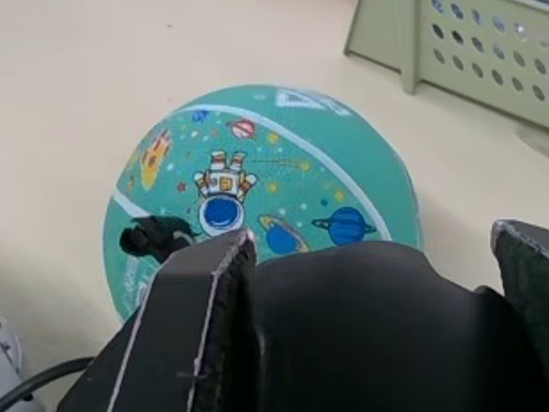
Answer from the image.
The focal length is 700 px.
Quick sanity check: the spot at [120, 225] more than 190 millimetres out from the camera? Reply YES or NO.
YES

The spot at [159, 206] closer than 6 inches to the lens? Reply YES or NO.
NO

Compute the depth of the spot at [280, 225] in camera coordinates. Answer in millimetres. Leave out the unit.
310

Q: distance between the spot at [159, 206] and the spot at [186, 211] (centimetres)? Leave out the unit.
1.5

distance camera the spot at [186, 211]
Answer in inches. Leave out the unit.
12.5

